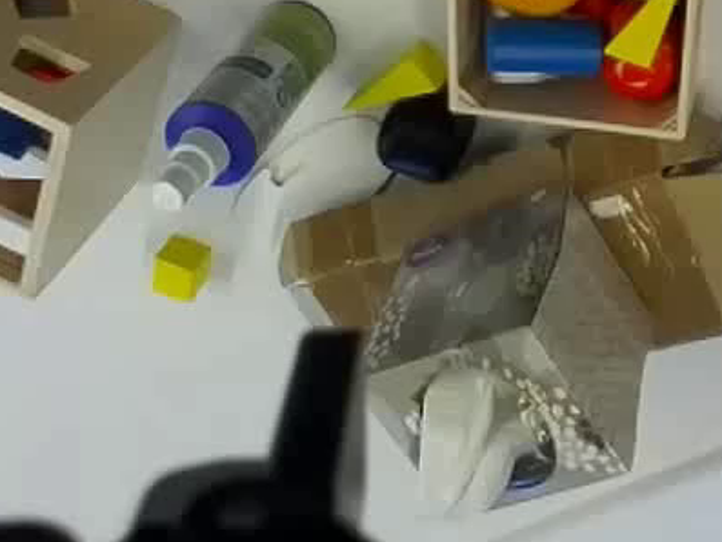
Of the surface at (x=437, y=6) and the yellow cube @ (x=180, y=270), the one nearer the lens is the surface at (x=437, y=6).
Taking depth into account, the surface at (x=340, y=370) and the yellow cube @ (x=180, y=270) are 31.8 in apart.
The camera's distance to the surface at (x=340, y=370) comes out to 5.7 in.
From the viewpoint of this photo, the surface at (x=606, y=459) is 27.3 in away.
